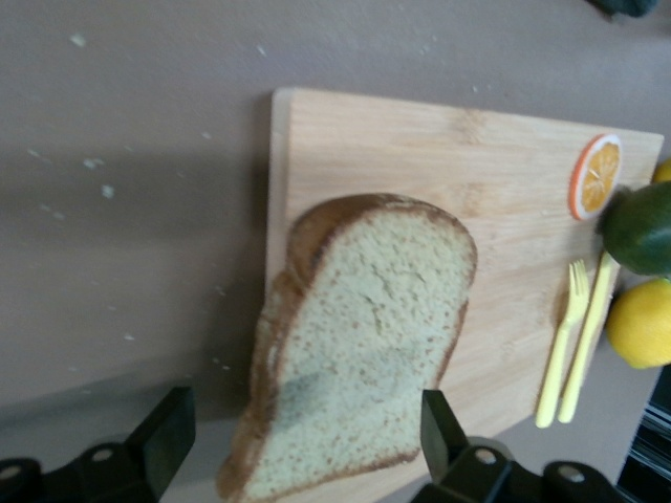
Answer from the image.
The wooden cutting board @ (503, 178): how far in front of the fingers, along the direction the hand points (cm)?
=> 7.2
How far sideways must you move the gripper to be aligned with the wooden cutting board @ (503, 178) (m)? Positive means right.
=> +0.104
